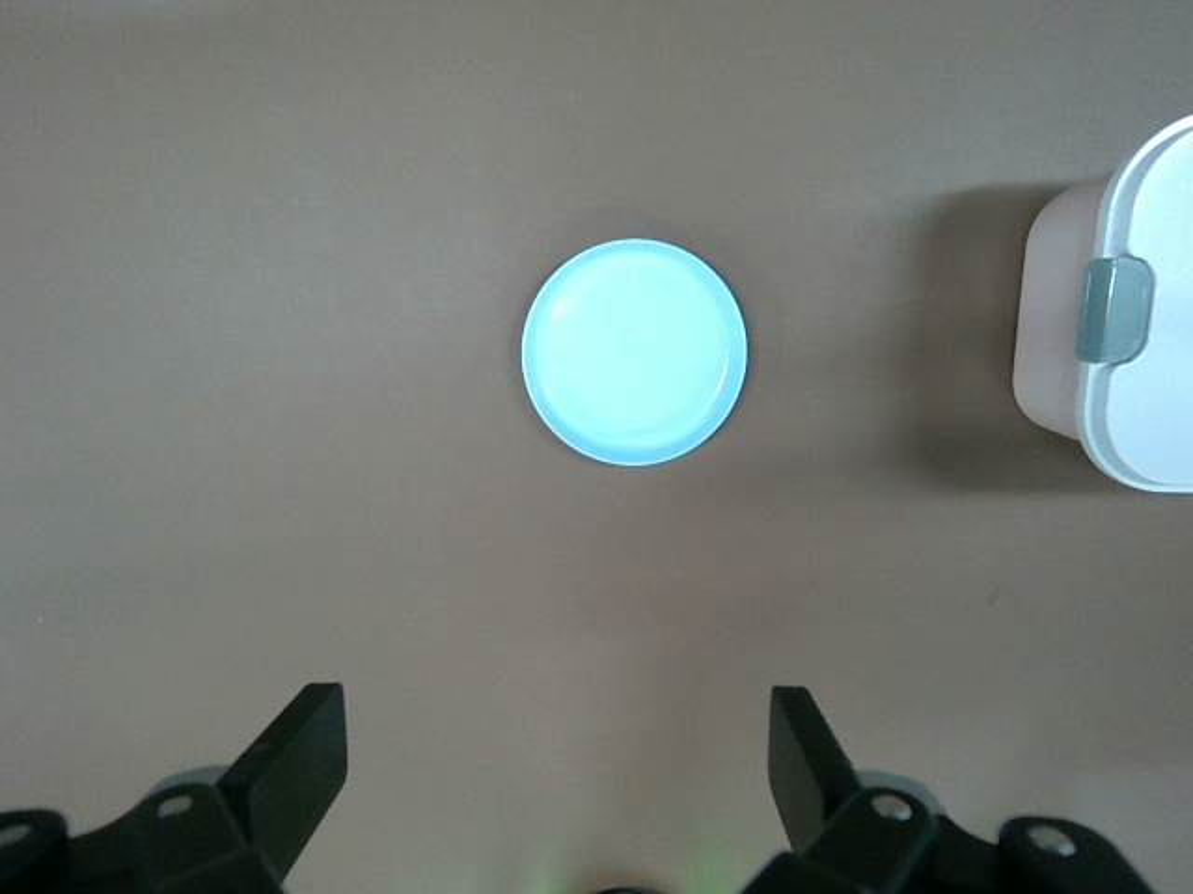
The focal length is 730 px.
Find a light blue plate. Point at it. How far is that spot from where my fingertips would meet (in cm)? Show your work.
Where the fingertips would meet: at (557, 728), depth: about 16.4 cm
Light blue plate: at (636, 349), depth: about 60.9 cm
Ahead = object depth - fingertip depth = 60.9 - 16.4 = 44.5 cm
Right of the fingertips: about 3.9 cm
Down from the fingertips: about -15.1 cm
Straight-line distance = sqrt(ahead^2 + right^2 + down^2) = sqrt(44.5^2 + 3.9^2 + (-15.1)^2) = 47.2 cm
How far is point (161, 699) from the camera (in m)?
0.686
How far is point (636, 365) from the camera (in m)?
0.611
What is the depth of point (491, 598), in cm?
66.0
